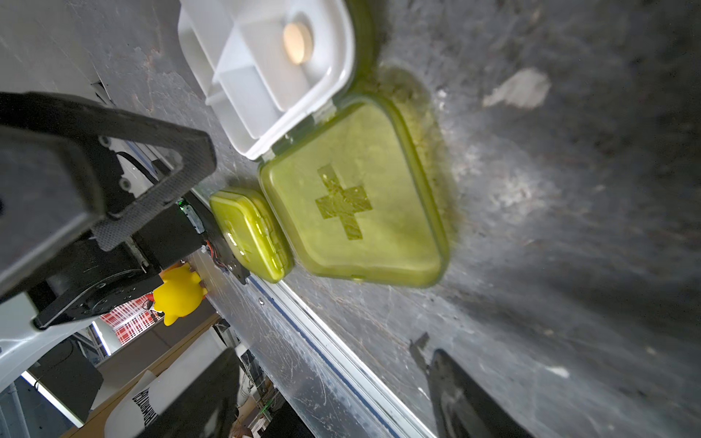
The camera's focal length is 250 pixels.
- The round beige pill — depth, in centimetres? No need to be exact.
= 8
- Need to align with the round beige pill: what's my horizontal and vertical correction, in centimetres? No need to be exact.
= left by 1 / up by 10
